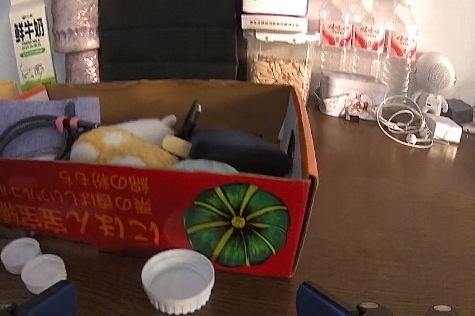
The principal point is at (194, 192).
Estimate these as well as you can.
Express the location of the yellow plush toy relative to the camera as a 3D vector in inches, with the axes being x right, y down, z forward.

(-2.2, -1.8, 9.8)

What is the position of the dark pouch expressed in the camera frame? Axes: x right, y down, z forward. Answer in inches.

(1.4, -1.4, 8.8)

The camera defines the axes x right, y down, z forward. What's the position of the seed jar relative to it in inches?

(5.6, -8.4, 19.2)

